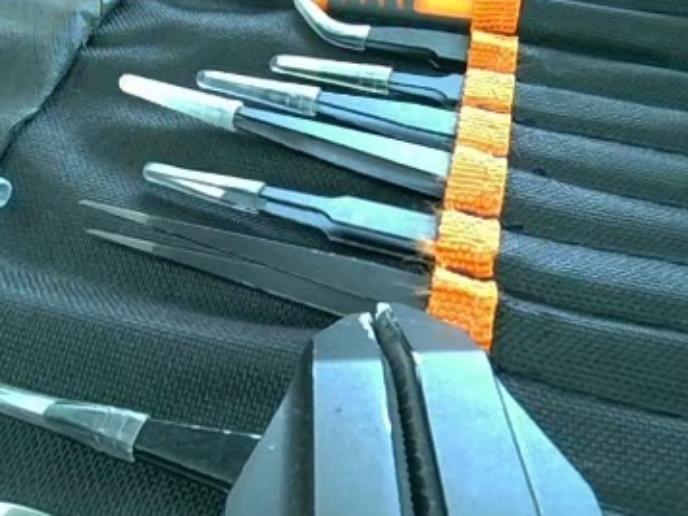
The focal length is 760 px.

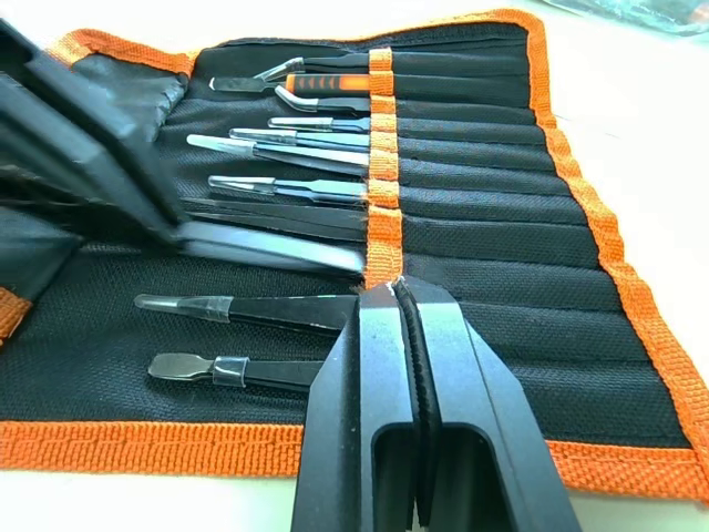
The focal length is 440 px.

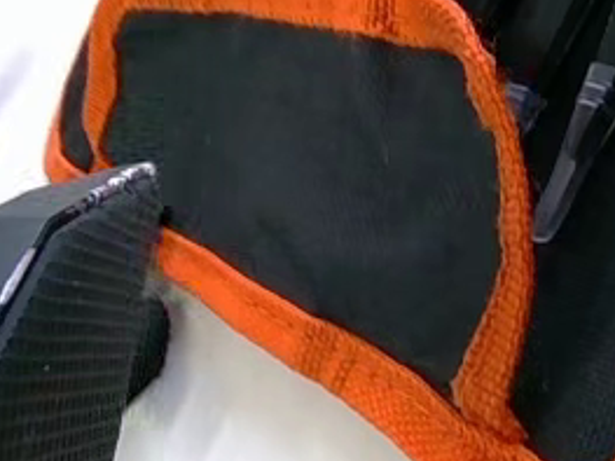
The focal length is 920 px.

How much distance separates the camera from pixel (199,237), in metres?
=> 0.17 metres
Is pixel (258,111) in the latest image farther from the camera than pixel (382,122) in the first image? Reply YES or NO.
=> YES
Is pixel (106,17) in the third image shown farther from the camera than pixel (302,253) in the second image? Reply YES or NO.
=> YES
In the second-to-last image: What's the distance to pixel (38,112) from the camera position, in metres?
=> 0.10 metres
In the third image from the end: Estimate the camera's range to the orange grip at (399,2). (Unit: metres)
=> 0.16 metres
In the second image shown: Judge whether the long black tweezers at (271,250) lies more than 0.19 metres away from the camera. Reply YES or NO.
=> NO
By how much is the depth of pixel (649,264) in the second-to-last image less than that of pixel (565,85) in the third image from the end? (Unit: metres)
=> 0.03 metres
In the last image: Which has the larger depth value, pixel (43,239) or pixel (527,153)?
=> Pixel (527,153)
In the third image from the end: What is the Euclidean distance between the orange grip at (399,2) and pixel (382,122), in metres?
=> 0.04 metres
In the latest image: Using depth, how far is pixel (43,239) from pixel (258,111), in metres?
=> 0.09 metres
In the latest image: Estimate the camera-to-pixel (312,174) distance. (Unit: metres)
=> 0.15 metres
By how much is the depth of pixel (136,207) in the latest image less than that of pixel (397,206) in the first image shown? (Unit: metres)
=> 0.04 metres
